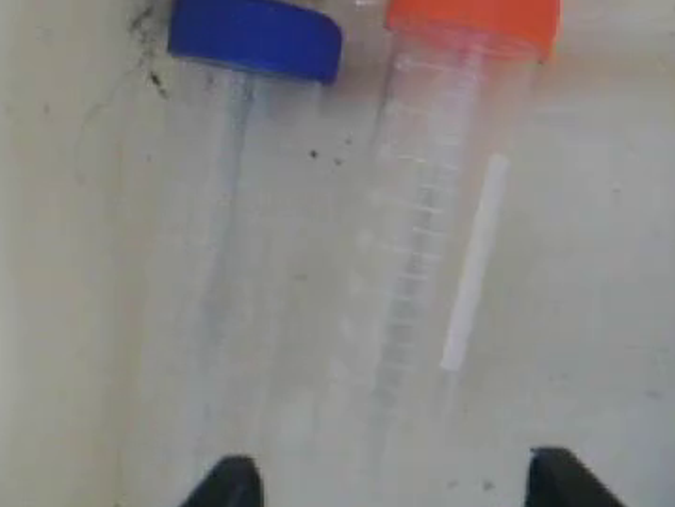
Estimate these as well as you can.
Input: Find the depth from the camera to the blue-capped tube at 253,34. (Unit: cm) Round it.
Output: 19cm
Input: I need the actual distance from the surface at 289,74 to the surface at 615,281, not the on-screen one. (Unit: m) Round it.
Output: 0.08m
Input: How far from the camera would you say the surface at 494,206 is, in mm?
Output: 204mm
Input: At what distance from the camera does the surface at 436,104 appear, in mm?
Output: 206mm
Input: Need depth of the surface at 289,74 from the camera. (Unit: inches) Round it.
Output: 8in
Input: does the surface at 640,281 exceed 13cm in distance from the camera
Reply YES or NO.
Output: YES
